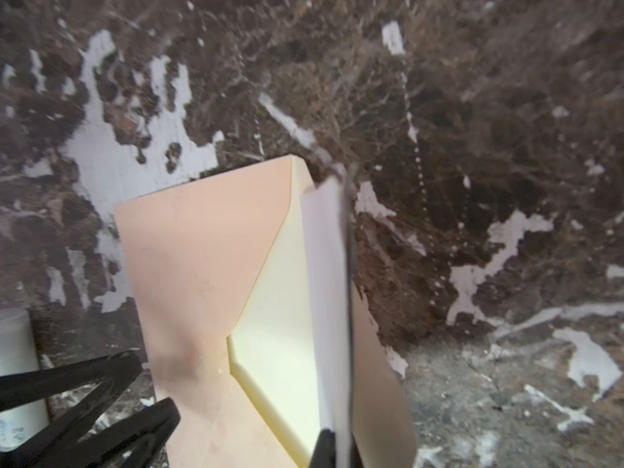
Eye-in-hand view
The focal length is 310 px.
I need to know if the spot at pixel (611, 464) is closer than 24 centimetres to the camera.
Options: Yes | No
Yes

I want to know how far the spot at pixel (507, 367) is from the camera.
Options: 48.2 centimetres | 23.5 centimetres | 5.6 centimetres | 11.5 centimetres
11.5 centimetres

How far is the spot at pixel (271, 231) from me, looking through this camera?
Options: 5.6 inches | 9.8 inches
5.6 inches

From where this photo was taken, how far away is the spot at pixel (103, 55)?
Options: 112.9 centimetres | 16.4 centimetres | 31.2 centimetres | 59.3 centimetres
16.4 centimetres

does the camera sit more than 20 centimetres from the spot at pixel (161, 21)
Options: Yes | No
No

